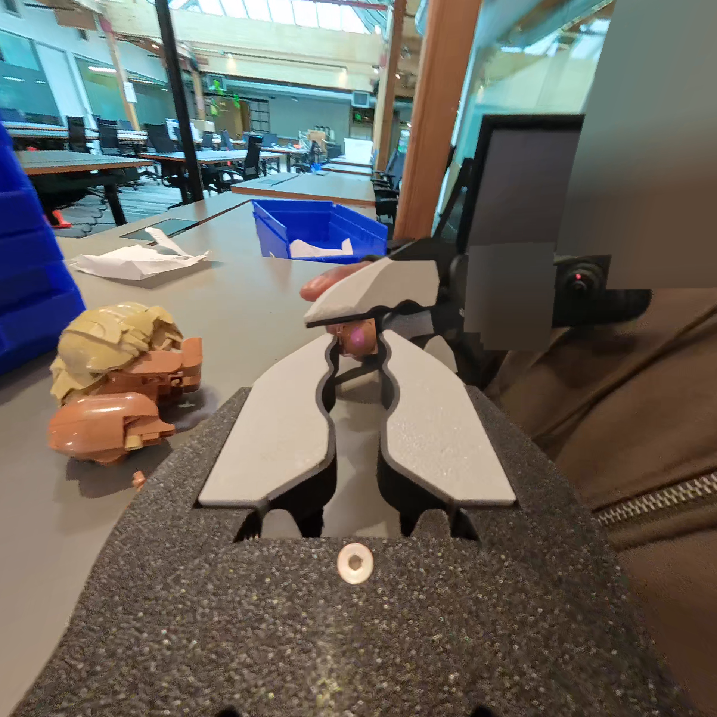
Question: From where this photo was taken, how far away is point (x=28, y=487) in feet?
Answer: 0.6 feet.

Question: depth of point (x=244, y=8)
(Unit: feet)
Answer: 15.3 feet.

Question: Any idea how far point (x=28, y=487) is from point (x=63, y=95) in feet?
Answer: 26.1 feet.

